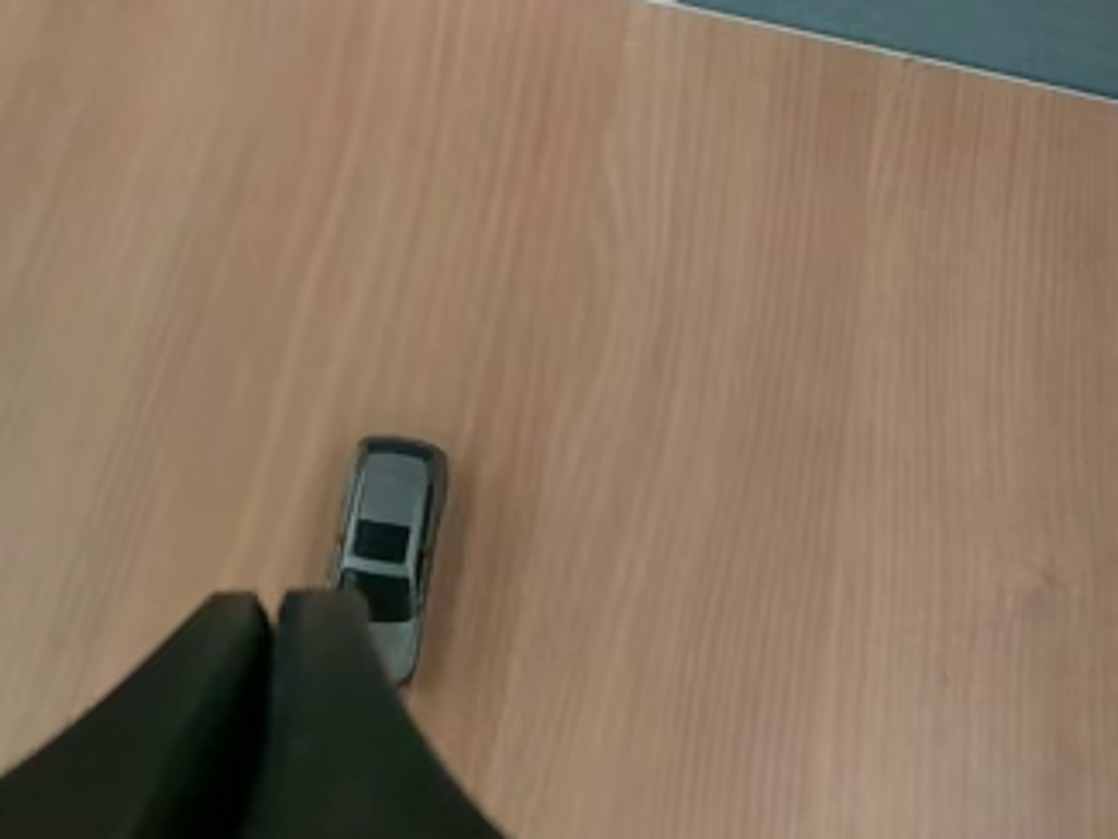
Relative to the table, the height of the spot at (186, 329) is 0.0 centimetres.
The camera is 36.4 centimetres above the table.
